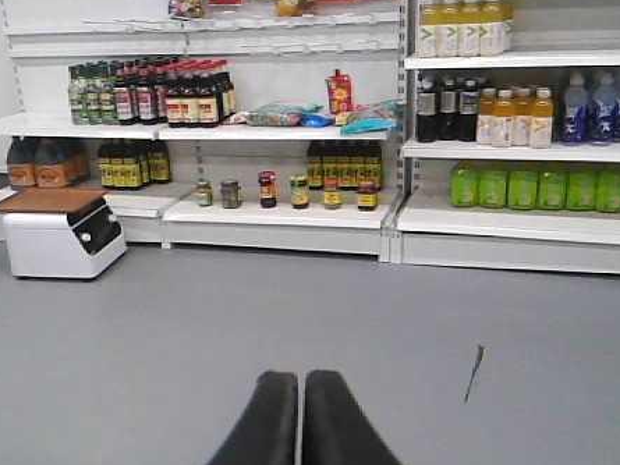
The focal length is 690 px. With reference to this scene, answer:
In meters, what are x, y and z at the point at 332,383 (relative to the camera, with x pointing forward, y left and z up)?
(0.108, -0.003, -0.024)

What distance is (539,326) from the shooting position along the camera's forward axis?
202.1 centimetres

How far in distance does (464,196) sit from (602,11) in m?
0.763

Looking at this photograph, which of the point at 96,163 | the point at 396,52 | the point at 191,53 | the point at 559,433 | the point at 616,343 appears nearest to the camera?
the point at 559,433

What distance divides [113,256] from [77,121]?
65.1cm

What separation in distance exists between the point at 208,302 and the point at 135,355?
0.361 meters

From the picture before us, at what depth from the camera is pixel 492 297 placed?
221.7 cm

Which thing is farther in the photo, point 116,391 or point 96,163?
point 96,163

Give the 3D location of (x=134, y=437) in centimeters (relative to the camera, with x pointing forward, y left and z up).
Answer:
(161.8, 41.6, -48.9)

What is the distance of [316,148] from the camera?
9.025 feet

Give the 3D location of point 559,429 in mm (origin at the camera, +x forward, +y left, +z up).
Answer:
(1575, -568, -451)

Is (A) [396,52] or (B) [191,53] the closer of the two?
(A) [396,52]

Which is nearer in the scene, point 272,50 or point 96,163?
point 272,50

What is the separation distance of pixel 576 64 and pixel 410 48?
63.8 centimetres

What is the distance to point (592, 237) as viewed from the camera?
2258mm

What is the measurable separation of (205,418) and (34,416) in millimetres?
438

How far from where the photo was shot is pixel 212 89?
102.34 inches

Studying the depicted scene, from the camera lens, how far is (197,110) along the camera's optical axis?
261.9cm

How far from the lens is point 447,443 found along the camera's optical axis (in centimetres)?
154.6

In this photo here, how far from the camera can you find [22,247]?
2507mm

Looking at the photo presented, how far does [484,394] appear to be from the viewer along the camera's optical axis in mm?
1717

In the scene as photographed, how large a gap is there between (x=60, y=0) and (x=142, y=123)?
2.296ft

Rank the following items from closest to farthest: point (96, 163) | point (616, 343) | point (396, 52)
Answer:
point (616, 343), point (396, 52), point (96, 163)
